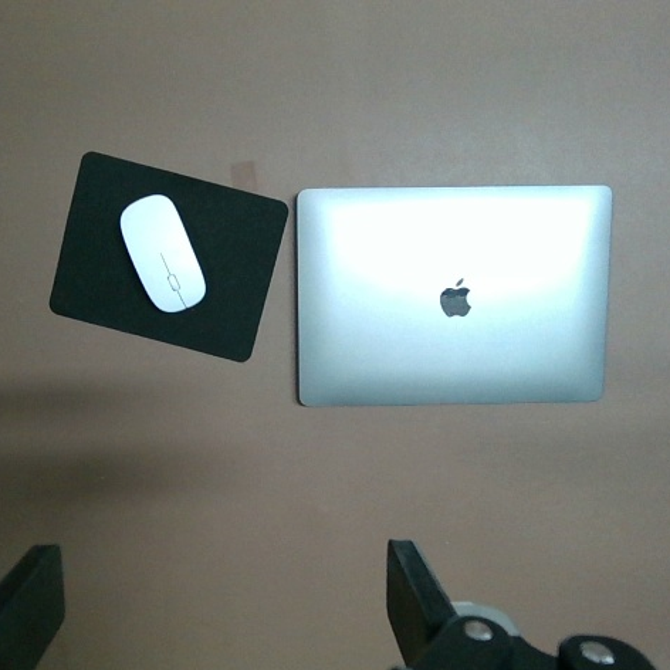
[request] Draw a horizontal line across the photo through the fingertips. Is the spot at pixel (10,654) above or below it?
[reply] In the photo, the spot at pixel (10,654) is below the fingertips.
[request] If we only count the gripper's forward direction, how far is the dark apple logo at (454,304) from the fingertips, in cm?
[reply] Counting only the direction the gripper points, the dark apple logo at (454,304) is ahead of the jaw tips by 37.9 cm.
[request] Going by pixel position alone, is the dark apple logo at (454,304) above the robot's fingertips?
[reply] Yes.
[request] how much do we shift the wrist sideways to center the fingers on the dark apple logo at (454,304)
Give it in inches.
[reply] Measured sideways from the fingers, the position of the dark apple logo at (454,304) is 7.8 in to the right.
